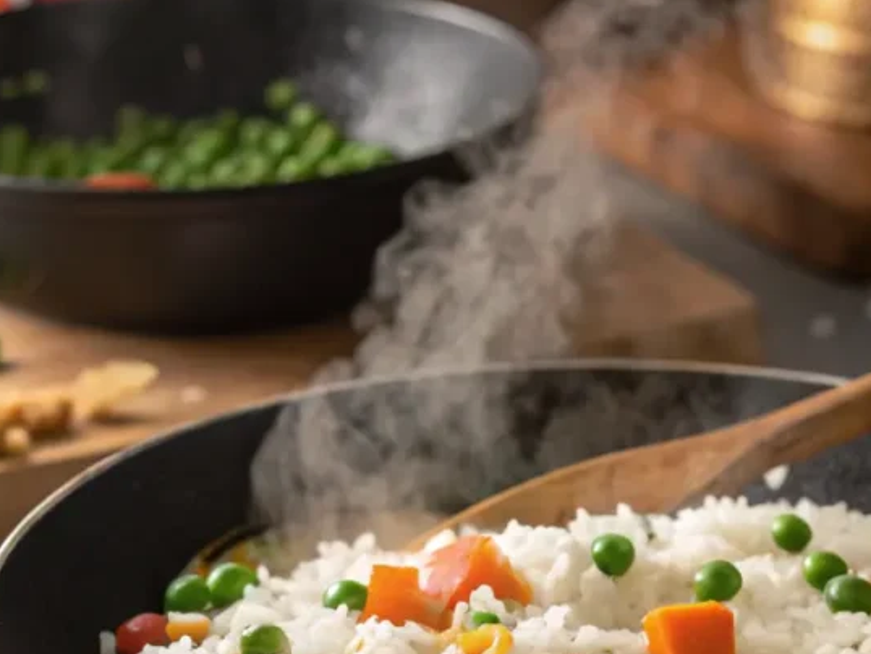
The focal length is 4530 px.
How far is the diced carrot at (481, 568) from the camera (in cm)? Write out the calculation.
Edge pixels: (422, 587), (529, 587)
Real size ≈ 2.5 cm
Apparent size = 529 - 422 = 107 px
Distance = focal length * real size / apparent size = 4530 * 2.5 / 107 = 105.8 cm
